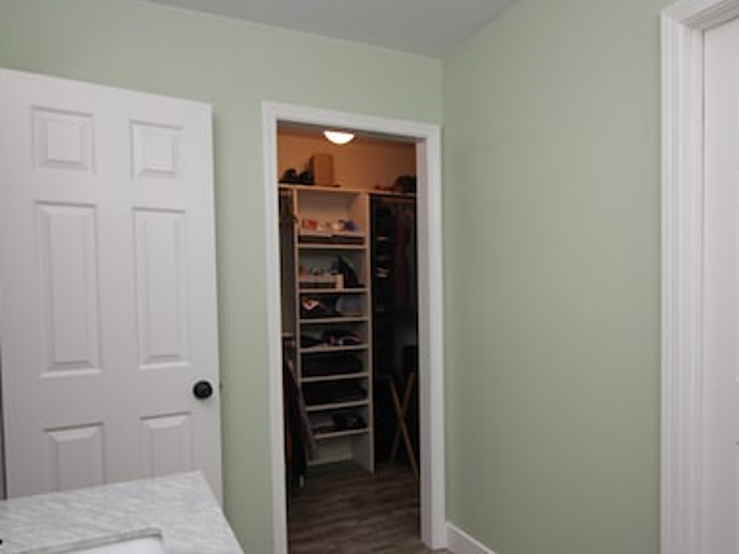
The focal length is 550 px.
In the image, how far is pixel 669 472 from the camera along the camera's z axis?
158cm

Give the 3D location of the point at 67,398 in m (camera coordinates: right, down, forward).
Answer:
(-1.08, 0.45, 2.06)

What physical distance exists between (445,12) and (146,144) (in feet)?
4.39

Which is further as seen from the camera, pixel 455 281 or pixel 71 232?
pixel 455 281

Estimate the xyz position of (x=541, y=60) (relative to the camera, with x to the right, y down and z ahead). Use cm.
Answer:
(68, -84, 218)

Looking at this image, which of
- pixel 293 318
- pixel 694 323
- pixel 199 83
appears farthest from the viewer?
pixel 293 318

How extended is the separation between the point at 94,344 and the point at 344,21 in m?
1.68

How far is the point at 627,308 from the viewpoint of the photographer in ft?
5.79

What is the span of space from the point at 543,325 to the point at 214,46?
5.92 feet

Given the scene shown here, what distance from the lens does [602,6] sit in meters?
1.90

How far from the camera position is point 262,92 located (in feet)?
8.35

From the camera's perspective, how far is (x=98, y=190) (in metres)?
2.13

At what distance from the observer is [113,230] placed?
2.15m

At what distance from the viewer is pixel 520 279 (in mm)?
2277

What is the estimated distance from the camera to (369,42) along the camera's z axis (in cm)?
272

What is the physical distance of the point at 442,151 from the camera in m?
2.87

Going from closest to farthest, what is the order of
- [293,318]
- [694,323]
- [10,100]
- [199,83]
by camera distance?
[694,323] < [10,100] < [199,83] < [293,318]

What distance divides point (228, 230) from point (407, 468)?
7.95 feet

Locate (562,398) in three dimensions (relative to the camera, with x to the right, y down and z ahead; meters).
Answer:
(0.75, 0.47, 2.03)

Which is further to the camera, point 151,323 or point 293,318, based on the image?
point 293,318

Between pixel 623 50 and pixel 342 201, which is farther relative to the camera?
pixel 342 201

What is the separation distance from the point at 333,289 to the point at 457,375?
1.65 m

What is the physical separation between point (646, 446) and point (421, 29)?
6.54 feet
